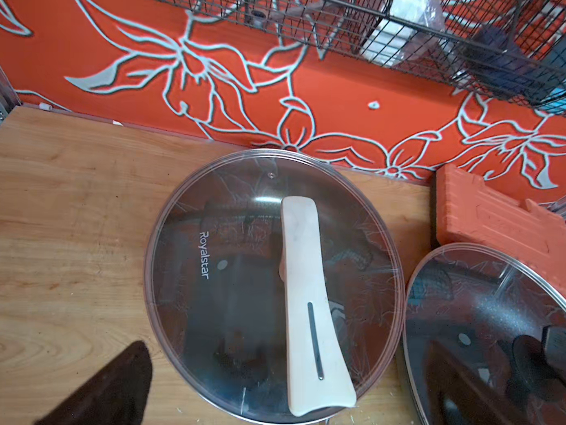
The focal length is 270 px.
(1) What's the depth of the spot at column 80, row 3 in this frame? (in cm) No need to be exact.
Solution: 35
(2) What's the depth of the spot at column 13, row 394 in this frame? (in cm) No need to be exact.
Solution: 29
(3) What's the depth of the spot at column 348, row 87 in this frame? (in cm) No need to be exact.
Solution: 45
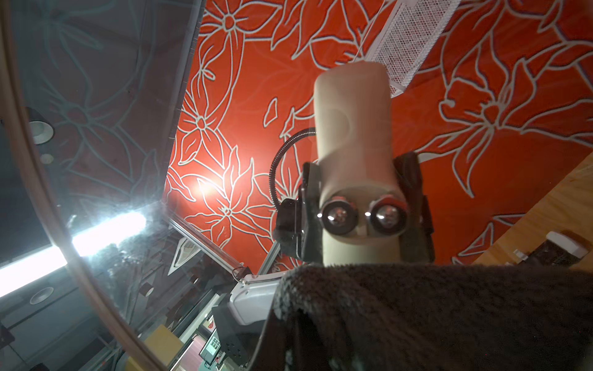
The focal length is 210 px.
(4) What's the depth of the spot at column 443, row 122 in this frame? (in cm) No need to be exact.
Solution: 49
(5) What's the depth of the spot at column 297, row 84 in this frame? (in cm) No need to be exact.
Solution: 58
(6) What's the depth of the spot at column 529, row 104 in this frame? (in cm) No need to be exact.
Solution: 44
